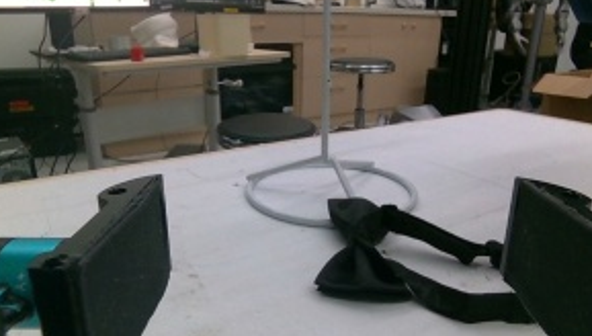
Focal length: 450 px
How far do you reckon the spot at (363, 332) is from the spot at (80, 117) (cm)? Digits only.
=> 176.2
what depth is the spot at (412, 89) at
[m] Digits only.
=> 3.511
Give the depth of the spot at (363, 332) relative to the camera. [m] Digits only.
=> 0.201
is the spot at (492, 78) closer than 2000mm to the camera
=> nope
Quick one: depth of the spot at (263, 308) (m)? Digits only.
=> 0.218
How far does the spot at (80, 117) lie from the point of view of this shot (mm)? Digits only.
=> 1714
